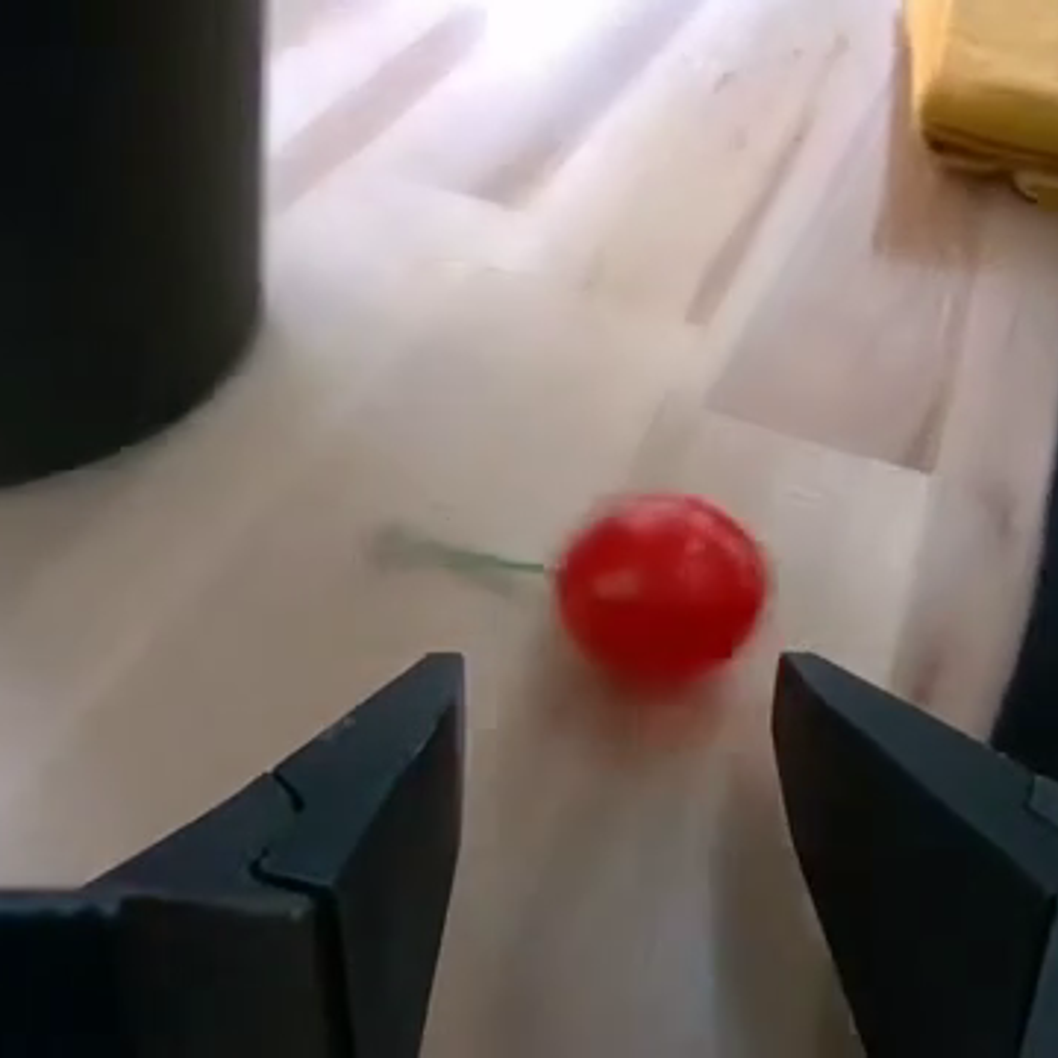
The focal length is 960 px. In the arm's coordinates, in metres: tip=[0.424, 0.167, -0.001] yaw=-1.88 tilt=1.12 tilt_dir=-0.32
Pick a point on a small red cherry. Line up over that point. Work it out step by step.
Small red cherry: at (659, 589)
Spot straight below the gripper: (633, 738)
Offset right in the image ≈ 0.003 m
Offset up in the image ≈ 0.008 m
Image right, in the arm's axes = (cos(yaw), sin(yaw)) = (cos(-1.88), sin(-1.88)) = (-0.304, -0.953)
Image up, in the arm's axes = (-sin(yaw), cos(yaw)) = (0.953, -0.304)
Move = offset right × image right + offset up × image up = 0.003 × (-0.304, -0.953) + 0.008 × (0.953, -0.304) = (0.007, -0.005) m
Target = tip + move = (0.424, 0.167) + (0.007, -0.005) = (0.431, 0.162) m
Length of the move = √(0.007² + (-0.005)²) = 0.009 m
Lined up already (within 0.02 m)? 0.009 < 0.02, so yes
